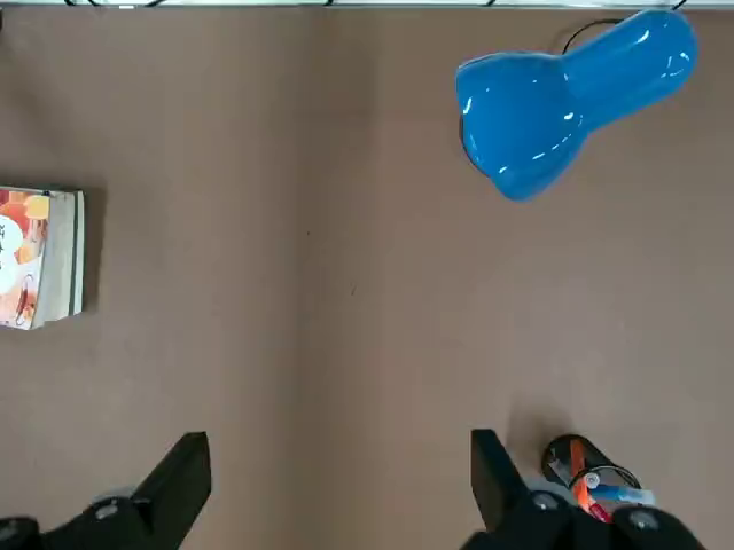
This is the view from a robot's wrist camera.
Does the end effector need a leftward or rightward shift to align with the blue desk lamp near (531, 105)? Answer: That's right.
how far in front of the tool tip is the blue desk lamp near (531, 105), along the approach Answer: Roughly 6.0 in.
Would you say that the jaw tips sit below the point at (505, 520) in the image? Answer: No.
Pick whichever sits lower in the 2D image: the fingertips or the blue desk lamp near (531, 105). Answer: The fingertips are lower in the 2D image.
